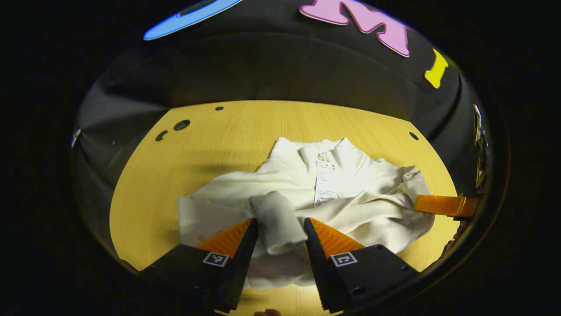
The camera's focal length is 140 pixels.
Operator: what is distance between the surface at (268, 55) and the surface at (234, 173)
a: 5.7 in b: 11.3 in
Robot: b: 11.3 in
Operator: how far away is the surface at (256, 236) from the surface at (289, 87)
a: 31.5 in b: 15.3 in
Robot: b: 15.3 in
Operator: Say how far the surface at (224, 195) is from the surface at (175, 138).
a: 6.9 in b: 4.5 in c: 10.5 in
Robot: c: 10.5 in
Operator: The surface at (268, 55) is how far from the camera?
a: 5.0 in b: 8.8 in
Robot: b: 8.8 in
